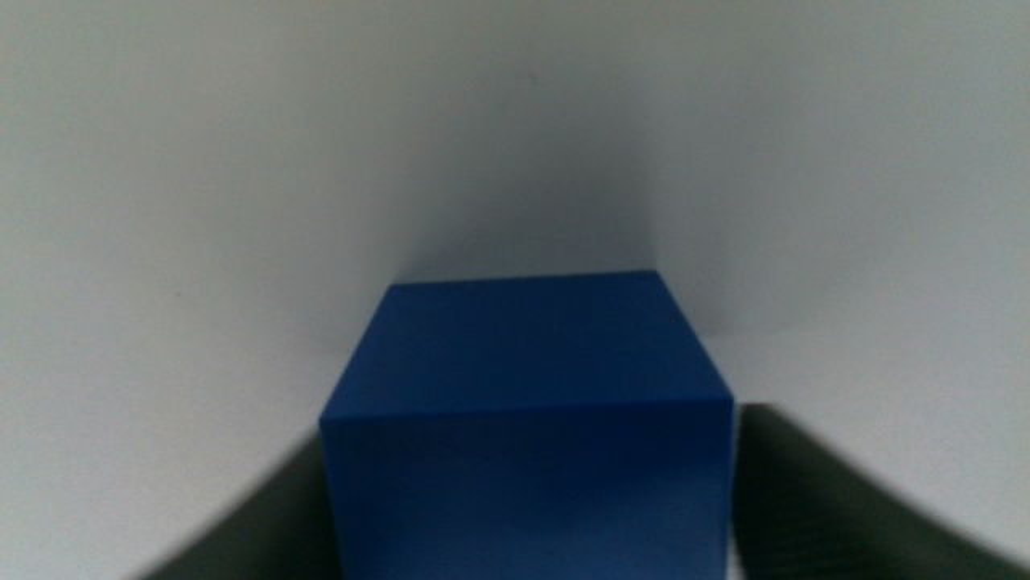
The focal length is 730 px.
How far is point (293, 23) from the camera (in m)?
0.126
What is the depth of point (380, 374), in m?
0.101
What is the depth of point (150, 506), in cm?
16.0
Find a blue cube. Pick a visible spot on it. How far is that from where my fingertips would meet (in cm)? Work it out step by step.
Where the fingertips would meet: at (545, 468), depth ≈ 11.9 cm
Blue cube: at (527, 421), depth ≈ 9.2 cm
Forward = object depth − fingertip depth = 9.2 − 11.9 = -2.7 cm
Right of the fingertips ≈ -0.3 cm
Down from the fingertips ≈ -1.2 cm
Straight-line distance = √(forward² + right² + down²) = √((-2.7)² + (-0.3)² + (-1.2)²) = 3.0 cm
